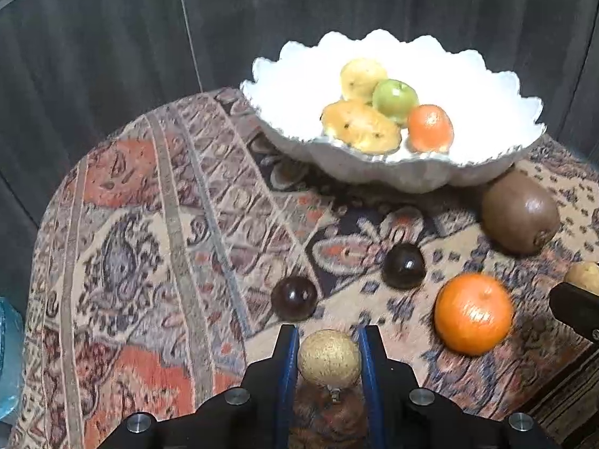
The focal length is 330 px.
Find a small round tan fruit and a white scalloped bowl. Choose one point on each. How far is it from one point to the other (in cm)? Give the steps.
Small round tan fruit: pixel (329, 359), depth ≈ 10.3 cm
White scalloped bowl: pixel (492, 103), depth ≈ 30.3 cm
Offset in the image plane ≈ 26.7 cm
Depth offset = 30.3 - 10.3 = 20.0 cm
Total distance = √(offset in the image plane² + depth offset²) = √(26.7² + 20.0²) = 33.4 cm
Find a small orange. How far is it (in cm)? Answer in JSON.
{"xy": [430, 128], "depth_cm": 25.7}
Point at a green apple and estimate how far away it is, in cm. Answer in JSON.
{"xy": [395, 96], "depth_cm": 28.5}
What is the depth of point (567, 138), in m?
0.40
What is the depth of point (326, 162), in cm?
21.4
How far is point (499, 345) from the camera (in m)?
0.17
